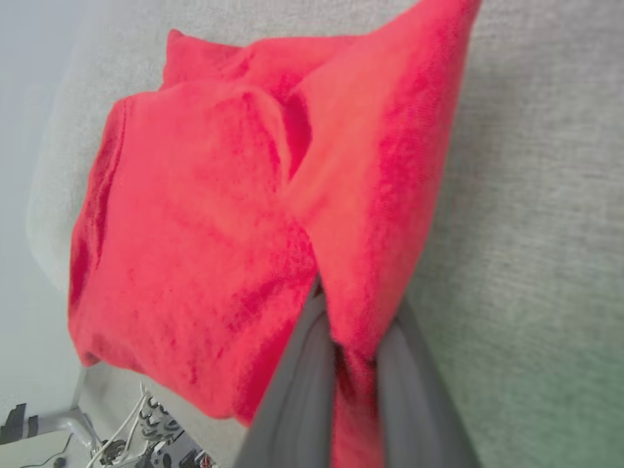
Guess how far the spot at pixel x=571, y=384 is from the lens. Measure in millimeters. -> 80 millimeters.
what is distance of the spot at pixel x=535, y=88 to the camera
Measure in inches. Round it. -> 4 inches.
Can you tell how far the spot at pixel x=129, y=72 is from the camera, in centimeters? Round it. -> 29 centimeters.
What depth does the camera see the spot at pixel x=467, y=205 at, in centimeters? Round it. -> 10 centimeters.
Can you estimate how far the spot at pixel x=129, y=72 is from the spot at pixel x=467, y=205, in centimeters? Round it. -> 31 centimeters.
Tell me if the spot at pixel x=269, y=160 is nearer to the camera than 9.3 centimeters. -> No.
